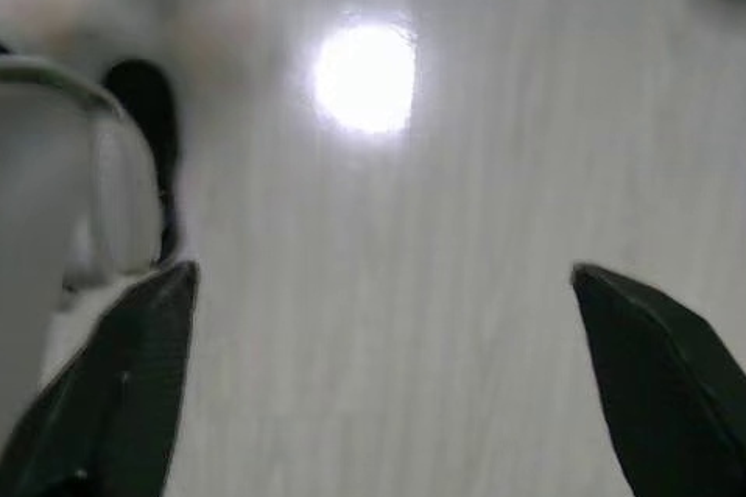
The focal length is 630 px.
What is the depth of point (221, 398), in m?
0.620
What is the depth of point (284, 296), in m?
0.612
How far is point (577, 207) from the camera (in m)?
0.619
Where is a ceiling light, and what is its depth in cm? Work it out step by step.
Pixel: (365, 75)
Endpoints: (362, 21), (362, 133)
Size in pixels = 133 - 21 = 112 px
Real size ~ 10.0 cm
Depth = focal length * real size / size in pixels = 630 * 10.0 / 112 = 56.2 cm
